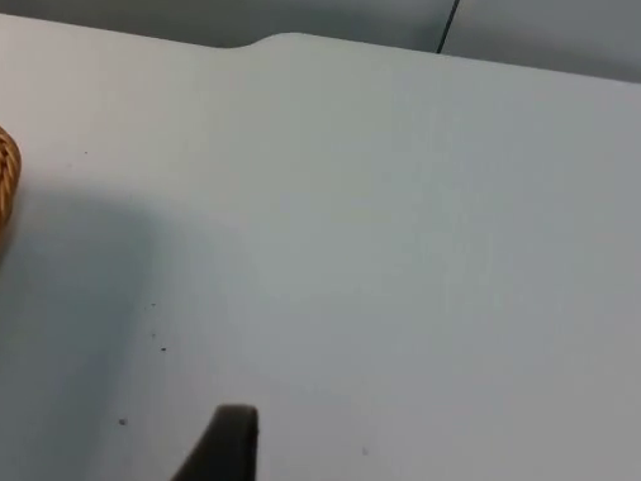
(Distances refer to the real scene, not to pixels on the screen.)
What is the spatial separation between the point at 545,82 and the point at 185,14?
283 mm

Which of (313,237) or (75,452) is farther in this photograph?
(313,237)

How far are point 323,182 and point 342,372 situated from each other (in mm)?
134

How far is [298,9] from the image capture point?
0.60 metres

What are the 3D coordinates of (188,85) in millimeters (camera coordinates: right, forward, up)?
(-93, 540, 109)

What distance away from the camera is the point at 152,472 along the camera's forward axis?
1.315 feet

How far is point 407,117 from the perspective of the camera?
0.55 meters

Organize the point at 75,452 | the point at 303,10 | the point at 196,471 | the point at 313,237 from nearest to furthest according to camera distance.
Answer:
the point at 196,471, the point at 75,452, the point at 313,237, the point at 303,10

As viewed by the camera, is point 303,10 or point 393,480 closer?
point 393,480

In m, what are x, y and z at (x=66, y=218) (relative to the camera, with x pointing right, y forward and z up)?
(-0.157, 0.473, 0.014)

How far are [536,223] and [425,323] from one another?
0.367 ft

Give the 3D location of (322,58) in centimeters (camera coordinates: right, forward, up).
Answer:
(0.1, 57.0, 13.4)

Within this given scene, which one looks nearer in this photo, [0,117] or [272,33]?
[0,117]

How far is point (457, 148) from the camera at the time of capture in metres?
0.54

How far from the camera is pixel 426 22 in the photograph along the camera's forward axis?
60.6 cm

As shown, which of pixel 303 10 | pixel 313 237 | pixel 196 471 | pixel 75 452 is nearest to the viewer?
pixel 196 471

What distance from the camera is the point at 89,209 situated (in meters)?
0.48

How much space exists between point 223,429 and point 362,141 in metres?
0.44

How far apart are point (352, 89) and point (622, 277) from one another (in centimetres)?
22.2

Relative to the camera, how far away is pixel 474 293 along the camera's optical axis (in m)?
0.48

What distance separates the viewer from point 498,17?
598mm

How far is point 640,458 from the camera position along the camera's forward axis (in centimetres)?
44.0

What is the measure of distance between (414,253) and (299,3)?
233 mm
